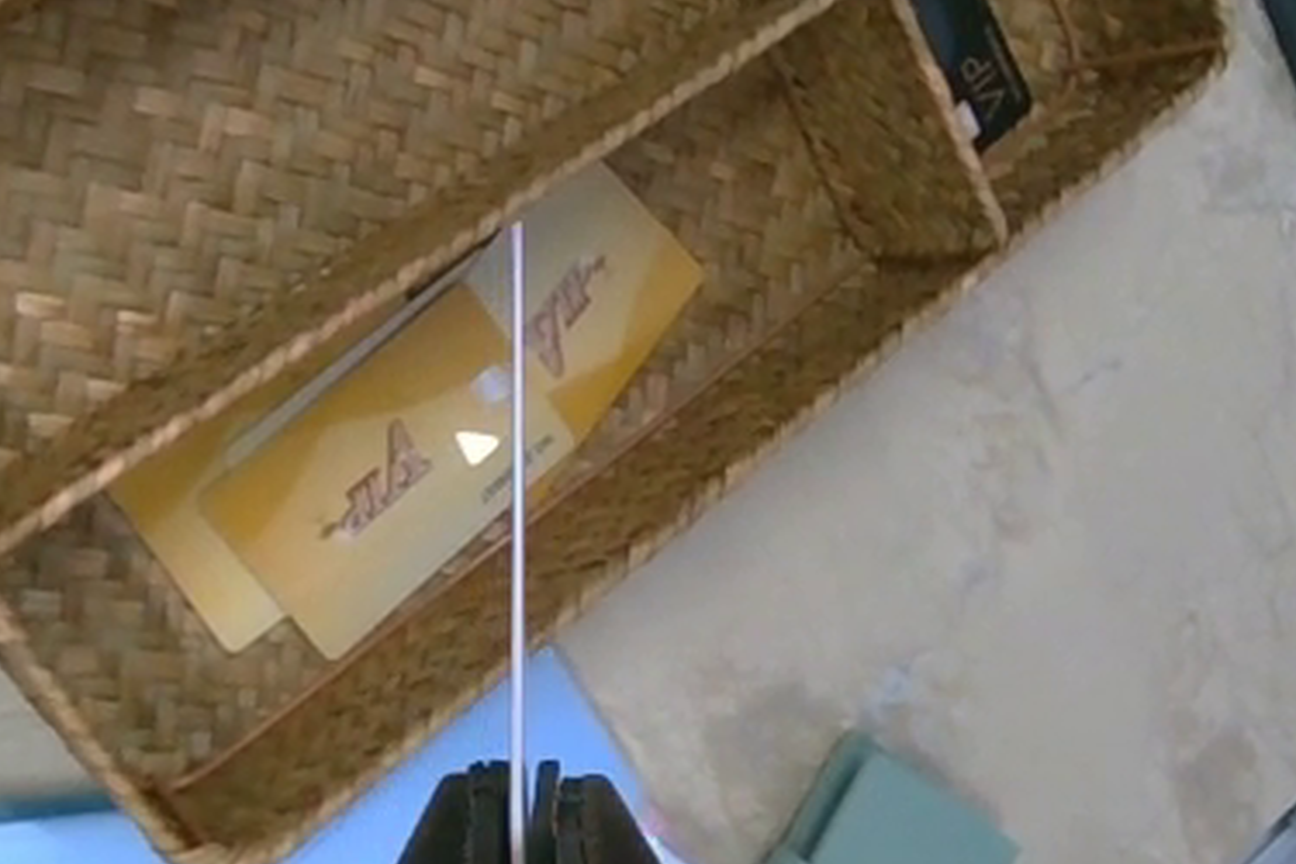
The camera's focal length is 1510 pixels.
For a 100 millimeters opening, is the gold credit card at x=368, y=492 narrow enough? (yes/no) Yes.
Along its longest axis, how long is the gold credit card at x=368, y=492 in millimetres? 81
Estimate the distance between the camera and the gold credit card at x=368, y=492. Use millimetres. 371
